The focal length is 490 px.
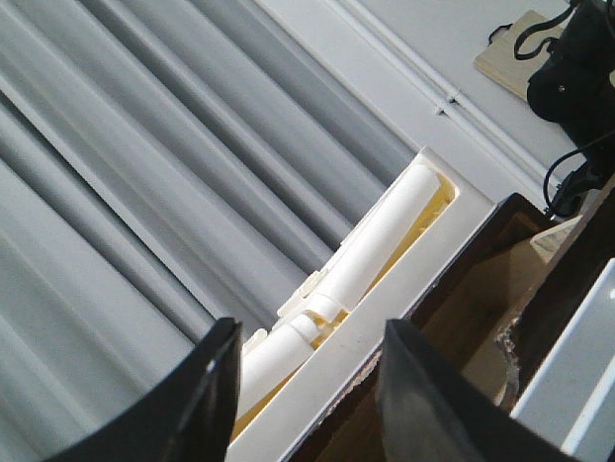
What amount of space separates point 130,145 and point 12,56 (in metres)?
0.28

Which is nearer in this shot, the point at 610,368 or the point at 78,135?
the point at 610,368

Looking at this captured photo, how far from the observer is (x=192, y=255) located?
879 mm

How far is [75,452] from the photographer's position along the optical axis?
6.3cm

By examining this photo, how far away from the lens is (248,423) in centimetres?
29.5

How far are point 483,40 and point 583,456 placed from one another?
1.15m

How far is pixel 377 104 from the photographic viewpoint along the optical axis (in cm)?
106.7

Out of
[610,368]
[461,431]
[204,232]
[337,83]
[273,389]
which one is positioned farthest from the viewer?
[337,83]

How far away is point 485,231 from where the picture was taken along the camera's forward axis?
35.1 cm

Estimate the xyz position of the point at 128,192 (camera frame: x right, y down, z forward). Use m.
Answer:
(-0.324, -0.070, 0.885)

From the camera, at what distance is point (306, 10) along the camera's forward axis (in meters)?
1.07

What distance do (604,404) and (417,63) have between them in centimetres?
99.9

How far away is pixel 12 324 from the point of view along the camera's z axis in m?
0.76

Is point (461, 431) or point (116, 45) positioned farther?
point (116, 45)

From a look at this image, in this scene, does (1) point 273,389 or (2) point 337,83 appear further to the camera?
(2) point 337,83

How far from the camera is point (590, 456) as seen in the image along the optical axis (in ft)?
0.52

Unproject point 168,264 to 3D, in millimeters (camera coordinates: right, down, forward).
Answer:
(-240, 58, 847)

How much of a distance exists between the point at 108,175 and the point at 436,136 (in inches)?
26.74

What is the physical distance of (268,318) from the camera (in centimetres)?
87.5

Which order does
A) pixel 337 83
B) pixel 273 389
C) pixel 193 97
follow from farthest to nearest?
pixel 337 83, pixel 193 97, pixel 273 389

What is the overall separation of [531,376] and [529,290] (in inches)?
1.64

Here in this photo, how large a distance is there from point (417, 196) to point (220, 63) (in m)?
0.77

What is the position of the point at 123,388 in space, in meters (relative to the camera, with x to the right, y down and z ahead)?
(-0.294, 0.250, 0.796)
